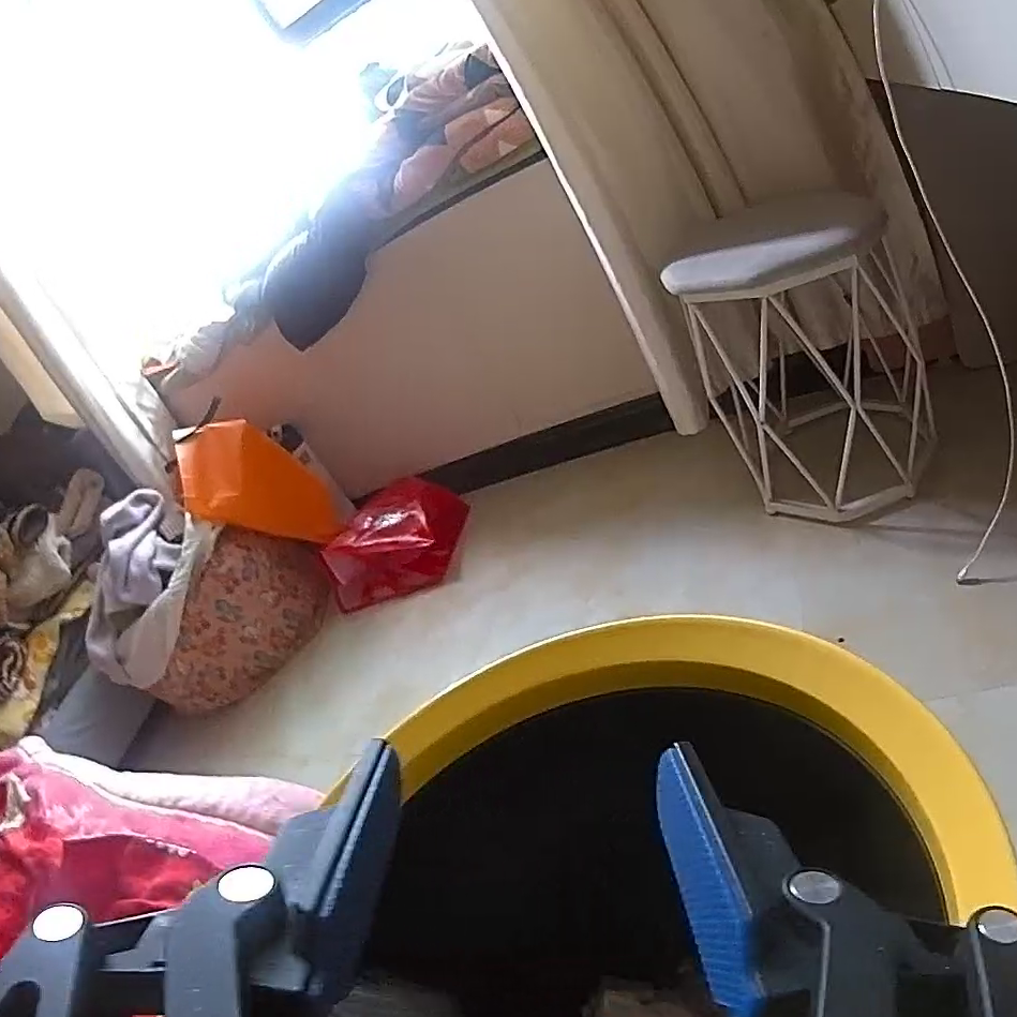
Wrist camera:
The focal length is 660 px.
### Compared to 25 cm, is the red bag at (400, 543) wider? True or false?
true

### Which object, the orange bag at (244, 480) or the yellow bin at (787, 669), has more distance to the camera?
the orange bag

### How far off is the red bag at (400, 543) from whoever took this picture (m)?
1.479 m

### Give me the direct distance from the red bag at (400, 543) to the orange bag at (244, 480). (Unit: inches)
16.2 in

